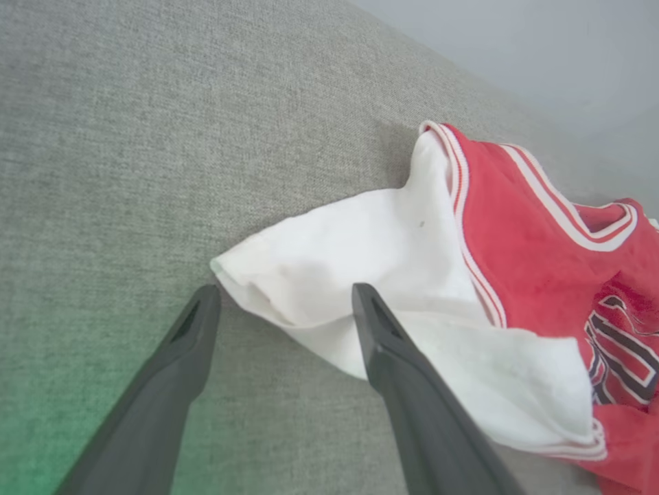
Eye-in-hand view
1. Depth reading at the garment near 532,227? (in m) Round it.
0.18m
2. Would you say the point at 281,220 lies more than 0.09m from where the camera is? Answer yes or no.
yes
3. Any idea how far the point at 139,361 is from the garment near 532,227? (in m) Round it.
0.18m
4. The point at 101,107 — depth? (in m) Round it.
0.11m
